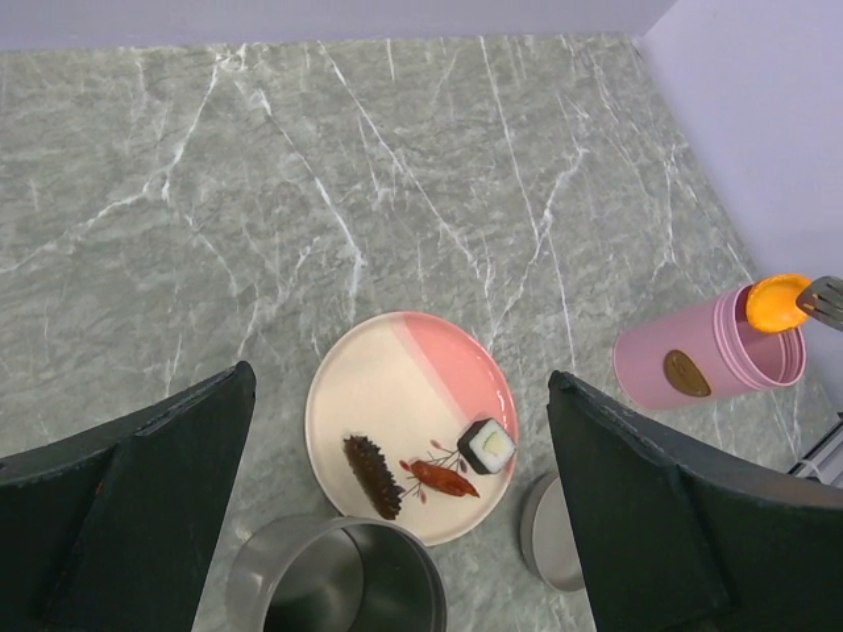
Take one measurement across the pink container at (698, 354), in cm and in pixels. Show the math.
Physical size ≈ 9.7 cm
Opposite edges: (699, 305), (717, 398)
Size in pixels = √((717 − 699)² + (398 − 305)²) = 95 px
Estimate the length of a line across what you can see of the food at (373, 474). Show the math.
Physical size ≈ 7.4 cm
Opposite edges: (354, 436), (395, 516)
Size in pixels = √((395 − 354)² + (516 − 436)²) = 90 px
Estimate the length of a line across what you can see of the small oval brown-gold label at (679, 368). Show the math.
Physical size ≈ 5.5 cm
Opposite edges: (667, 354), (701, 396)
Size in pixels = √((701 − 667)² + (396 − 354)²) = 54 px
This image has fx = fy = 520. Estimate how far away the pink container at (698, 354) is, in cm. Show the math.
Distance = focal length × physical size ÷ size in pixels = 520 × 9.7 ÷ 95 = 53.1 cm
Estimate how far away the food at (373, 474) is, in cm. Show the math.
Distance = focal length × physical size ÷ size in pixels = 520 × 7.4 ÷ 90 = 42.8 cm
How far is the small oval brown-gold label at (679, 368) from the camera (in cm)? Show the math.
Distance = focal length × physical size ÷ size in pixels = 520 × 5.5 ÷ 54 = 53.0 cm
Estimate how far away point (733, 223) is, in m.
0.812
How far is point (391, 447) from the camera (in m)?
0.456
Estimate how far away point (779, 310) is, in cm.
49.1
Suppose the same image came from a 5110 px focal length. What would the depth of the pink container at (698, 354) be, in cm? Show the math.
Distance = focal length × physical size ÷ size in pixels = 5110 × 9.7 ÷ 95 = 521.8 cm
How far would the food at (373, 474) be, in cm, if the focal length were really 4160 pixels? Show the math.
Distance = focal length × physical size ÷ size in pixels = 4160 × 7.4 ÷ 90 = 342.0 cm
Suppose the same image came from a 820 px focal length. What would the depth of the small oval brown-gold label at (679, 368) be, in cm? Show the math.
Distance = focal length × physical size ÷ size in pixels = 820 × 5.5 ÷ 54 = 83.5 cm
